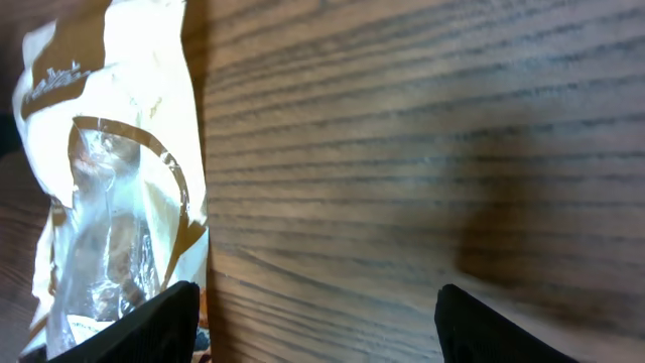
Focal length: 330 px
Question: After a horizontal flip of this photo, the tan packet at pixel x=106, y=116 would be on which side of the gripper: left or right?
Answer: Right.

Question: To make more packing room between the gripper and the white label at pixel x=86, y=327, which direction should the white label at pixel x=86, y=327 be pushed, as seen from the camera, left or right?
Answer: Left.

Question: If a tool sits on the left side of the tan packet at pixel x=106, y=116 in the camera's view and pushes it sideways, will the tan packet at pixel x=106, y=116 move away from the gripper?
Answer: No.

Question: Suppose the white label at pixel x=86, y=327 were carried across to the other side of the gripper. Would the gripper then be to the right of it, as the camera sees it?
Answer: No.

